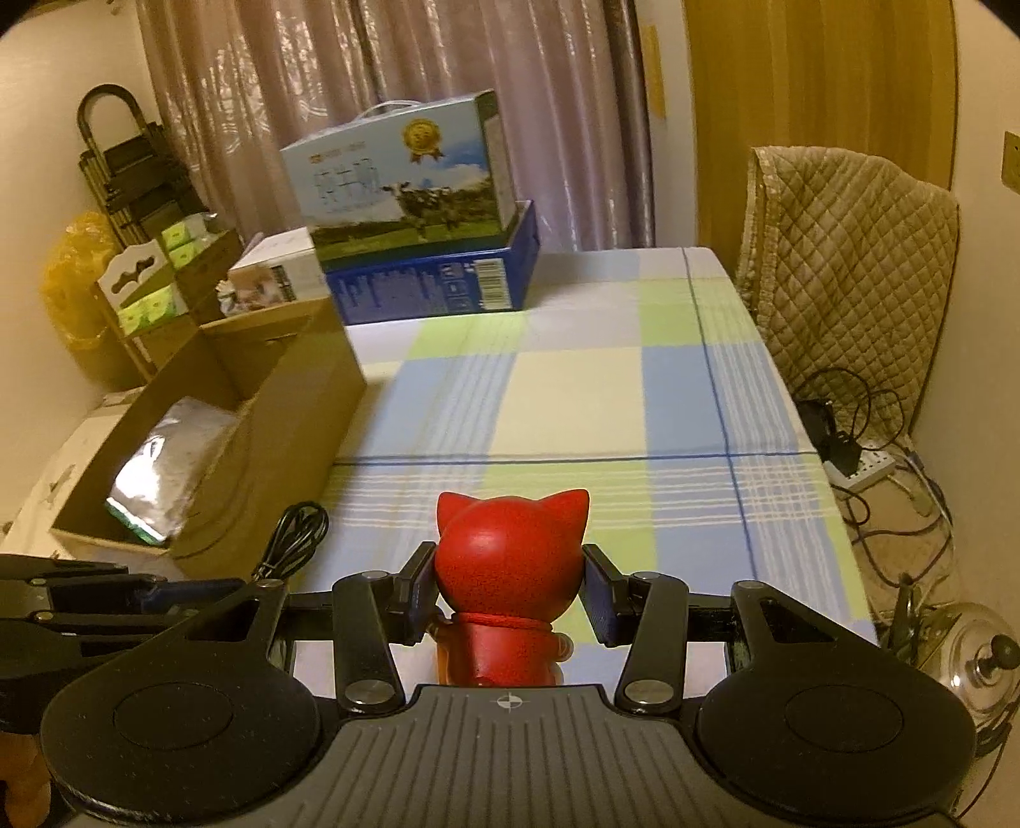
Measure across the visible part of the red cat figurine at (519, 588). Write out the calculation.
Physical size ≈ 3.6 cm
Opposite edges: (439, 588), (578, 588)
Size in the image = 578 - 439 = 139 px
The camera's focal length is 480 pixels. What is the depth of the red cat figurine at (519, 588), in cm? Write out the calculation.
Depth = focal length · physical size / size in the image = 480 · 3.6 / 139 = 12.4 cm
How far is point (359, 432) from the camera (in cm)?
50.3
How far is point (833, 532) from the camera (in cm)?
31.5
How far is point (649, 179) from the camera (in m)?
1.304
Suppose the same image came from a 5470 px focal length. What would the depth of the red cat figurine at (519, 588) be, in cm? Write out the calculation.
Depth = focal length · physical size / size in the image = 5470 · 3.6 / 139 = 141.7 cm
